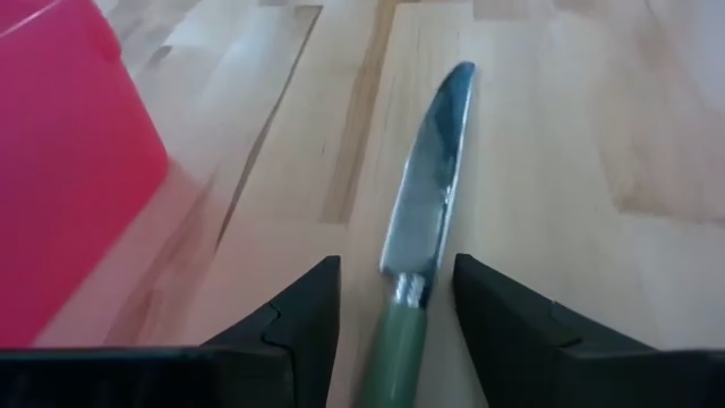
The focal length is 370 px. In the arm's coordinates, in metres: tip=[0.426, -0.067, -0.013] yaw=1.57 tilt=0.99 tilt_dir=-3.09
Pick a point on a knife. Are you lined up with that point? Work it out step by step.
Knife: pixel (428, 204)
Going straight down, the gripper lands at: (399, 271)
Error right in the picture ≈ 0.010 m
Error up in the picture ≈ 0.018 m
Picture right, in the arm's axes = (cos(yaw), sin(yaw)) = (cos(1.57), sin(1.57)) = (0.001, 1.000)
Picture up, in the arm's axes = (-sin(yaw), cos(yaw)) = (-1.000, 0.001)
Move = error right × picture right + error up × picture up = 0.010 × (0.001, 1.000) + 0.018 × (-1.000, 0.001) = (-0.018, 0.010) m
Goal = tip + move = (0.426, -0.067) + (-0.018, 0.010) = (0.408, -0.057) m
Length of the move = √((-0.018)² + 0.010²) = 0.021 m
Lined up (within 0.02 m)? 0.021 ≥ 0.02, so no
